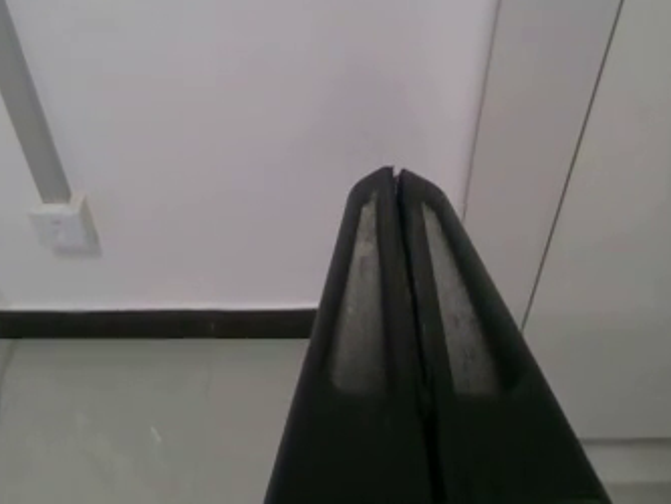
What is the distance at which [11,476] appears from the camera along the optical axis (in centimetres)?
109.2

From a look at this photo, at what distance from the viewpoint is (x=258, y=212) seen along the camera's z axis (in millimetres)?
1046

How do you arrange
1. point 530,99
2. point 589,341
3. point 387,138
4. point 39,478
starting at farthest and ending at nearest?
point 39,478, point 387,138, point 589,341, point 530,99

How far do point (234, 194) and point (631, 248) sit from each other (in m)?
0.58

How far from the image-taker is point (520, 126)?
0.72 m

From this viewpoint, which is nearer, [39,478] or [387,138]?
[387,138]

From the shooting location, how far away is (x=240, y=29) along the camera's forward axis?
0.82m

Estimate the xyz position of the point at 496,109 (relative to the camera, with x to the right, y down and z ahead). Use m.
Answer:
(0.204, -0.180, 0.822)

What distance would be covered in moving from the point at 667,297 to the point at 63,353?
102.0 centimetres

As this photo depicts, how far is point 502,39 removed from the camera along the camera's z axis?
779mm

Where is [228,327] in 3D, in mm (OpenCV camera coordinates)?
(-197, 139, 1230)

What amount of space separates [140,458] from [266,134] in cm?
58.6

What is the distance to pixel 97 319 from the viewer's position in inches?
47.71

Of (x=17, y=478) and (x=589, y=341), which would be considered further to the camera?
(x=17, y=478)

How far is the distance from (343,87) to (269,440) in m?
0.61

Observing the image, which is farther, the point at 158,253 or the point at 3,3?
the point at 158,253

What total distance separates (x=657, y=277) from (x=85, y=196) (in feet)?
2.63

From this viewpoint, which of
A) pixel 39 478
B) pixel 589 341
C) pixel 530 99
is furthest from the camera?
pixel 39 478

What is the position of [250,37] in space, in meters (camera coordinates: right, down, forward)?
(-0.108, -0.275, 0.832)

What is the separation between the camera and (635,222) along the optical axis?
0.64 metres

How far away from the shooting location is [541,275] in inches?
27.23

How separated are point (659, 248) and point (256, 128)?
54.3 centimetres

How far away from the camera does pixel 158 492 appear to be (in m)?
1.08
